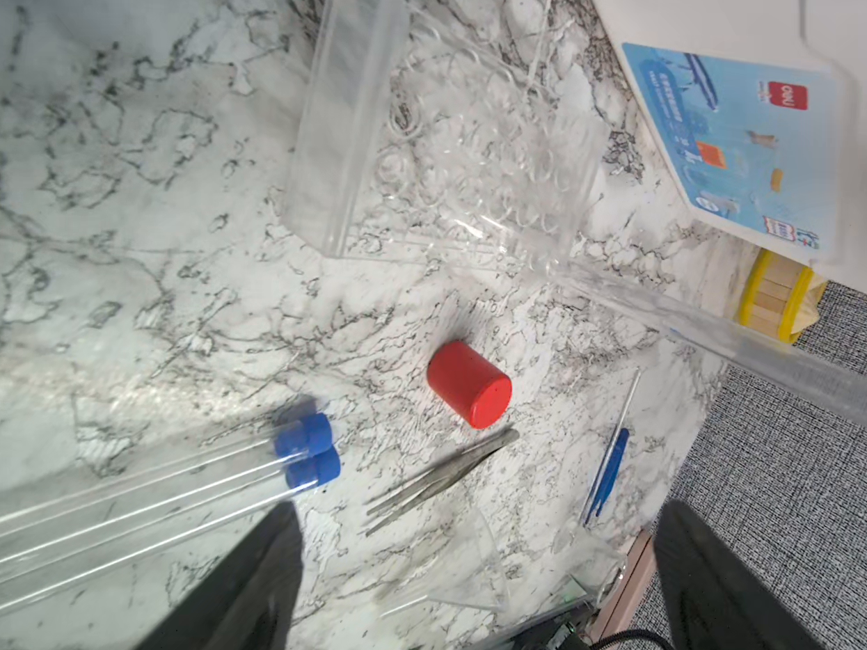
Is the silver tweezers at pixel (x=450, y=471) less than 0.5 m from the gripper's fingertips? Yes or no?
Yes
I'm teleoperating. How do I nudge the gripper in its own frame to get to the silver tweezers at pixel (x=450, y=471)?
Left by 0.013 m / down by 0.148 m / forward by 0.142 m
